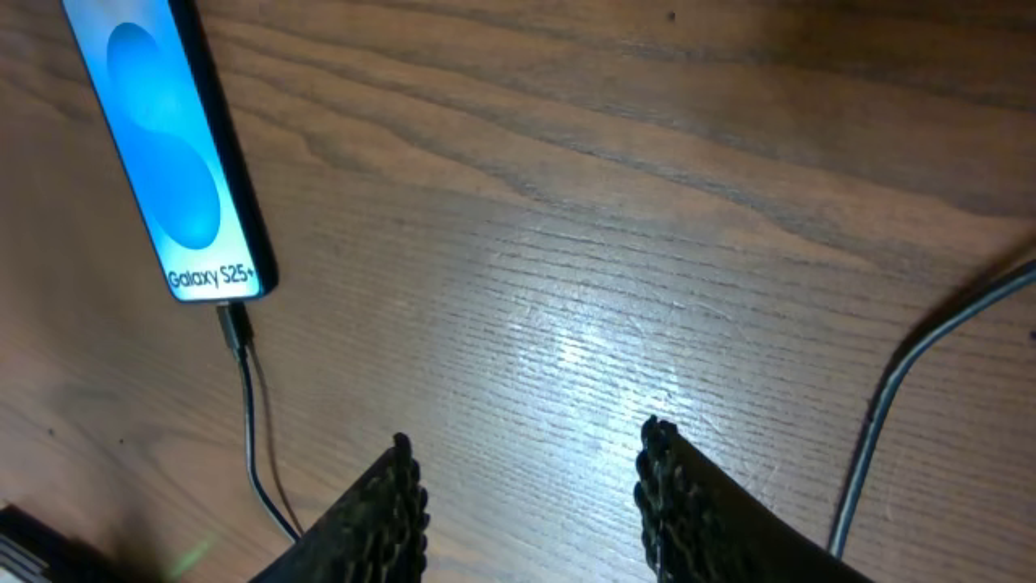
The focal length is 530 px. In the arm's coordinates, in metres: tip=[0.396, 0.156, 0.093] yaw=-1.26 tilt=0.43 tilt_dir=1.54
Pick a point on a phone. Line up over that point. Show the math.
Phone: pixel (138, 34)
Spot straight below the gripper: (629, 311)
Error right in the picture ≈ -0.219 m
Error up in the picture ≈ 0.101 m
Picture right, in the arm's axes = (cos(yaw), sin(yaw)) = (cos(-1.26), sin(-1.26)) = (0.306, -0.952)
Picture up, in the arm's axes = (-sin(yaw), cos(yaw)) = (0.952, 0.306)
Move = error right × picture right + error up × picture up = -0.219 × (0.306, -0.952) + 0.101 × (0.952, 0.306) = (0.029, 0.239) m
New position = tip + move = (0.396, 0.156) + (0.029, 0.239) = (0.425, 0.395) m
Length of the move = √(0.029² + 0.239²) = 0.241 m
Lined up before moving (within 0.02 m)? 0.241 ≥ 0.02, so no
